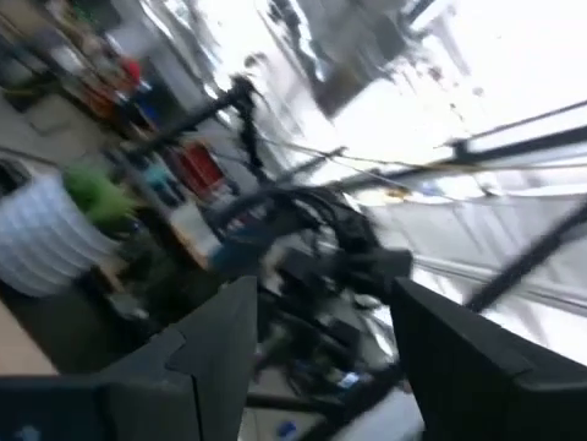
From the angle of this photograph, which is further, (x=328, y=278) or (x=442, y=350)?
(x=328, y=278)

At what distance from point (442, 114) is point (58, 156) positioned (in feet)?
8.208

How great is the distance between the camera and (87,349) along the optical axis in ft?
1.482

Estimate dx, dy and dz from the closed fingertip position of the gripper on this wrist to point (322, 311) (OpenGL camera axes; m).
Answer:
(0.023, -0.083, -0.337)

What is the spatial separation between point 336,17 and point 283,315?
3145mm

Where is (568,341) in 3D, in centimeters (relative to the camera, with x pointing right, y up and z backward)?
(224.0, -98.3, -320.8)

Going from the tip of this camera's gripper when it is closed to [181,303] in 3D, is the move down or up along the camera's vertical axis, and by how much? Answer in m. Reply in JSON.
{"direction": "down", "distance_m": 0.135}

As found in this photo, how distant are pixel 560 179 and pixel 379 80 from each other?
1.465 meters

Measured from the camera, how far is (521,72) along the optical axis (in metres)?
2.356

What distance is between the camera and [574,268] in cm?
286.1

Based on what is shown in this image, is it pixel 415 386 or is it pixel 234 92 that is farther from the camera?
pixel 234 92

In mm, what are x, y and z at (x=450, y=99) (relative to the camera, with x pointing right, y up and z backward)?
(1109, 850, -2801)

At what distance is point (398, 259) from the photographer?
47.5 centimetres

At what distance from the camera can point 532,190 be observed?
2827 mm

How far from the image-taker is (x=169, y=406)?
1.89 inches

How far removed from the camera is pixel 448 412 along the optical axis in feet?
0.248

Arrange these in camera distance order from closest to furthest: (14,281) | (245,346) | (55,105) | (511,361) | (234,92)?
(511,361), (245,346), (14,281), (234,92), (55,105)

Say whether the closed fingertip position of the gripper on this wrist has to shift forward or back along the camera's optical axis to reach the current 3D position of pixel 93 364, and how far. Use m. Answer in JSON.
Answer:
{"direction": "forward", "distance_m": 0.336}

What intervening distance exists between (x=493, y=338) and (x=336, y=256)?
394mm

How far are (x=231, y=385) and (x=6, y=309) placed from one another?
12.52 inches

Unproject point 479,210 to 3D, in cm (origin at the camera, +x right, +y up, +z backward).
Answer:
(152.7, 8.5, -324.6)

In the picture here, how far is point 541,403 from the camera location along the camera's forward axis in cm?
5.2

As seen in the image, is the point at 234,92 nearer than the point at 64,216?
No

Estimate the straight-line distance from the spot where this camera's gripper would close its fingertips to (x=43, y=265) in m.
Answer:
0.441

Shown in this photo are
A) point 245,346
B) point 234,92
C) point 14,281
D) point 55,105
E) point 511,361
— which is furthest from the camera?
point 55,105

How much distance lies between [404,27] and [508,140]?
3.394ft

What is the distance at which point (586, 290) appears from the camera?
2.873 m
